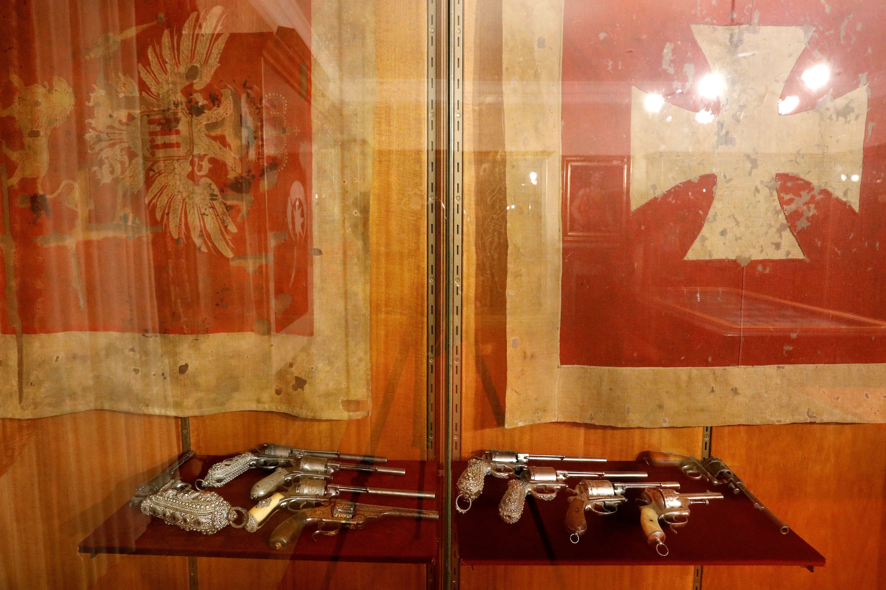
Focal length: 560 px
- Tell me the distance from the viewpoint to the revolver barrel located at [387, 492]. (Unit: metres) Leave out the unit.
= 0.917
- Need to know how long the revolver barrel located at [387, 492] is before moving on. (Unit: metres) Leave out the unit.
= 0.174
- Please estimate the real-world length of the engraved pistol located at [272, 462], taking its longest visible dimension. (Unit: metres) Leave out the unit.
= 0.316
